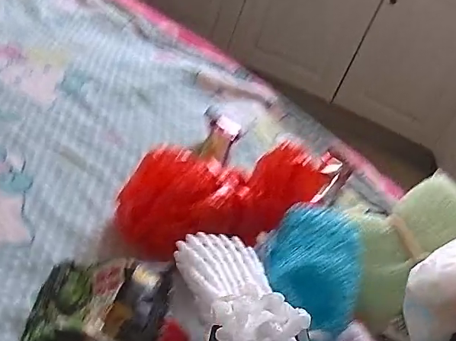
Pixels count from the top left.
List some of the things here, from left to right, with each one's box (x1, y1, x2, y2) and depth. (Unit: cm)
red plastic string bundle: [114, 142, 329, 260]; 24.9 cm
blue mesh scrubber: [264, 205, 361, 334]; 23.2 cm

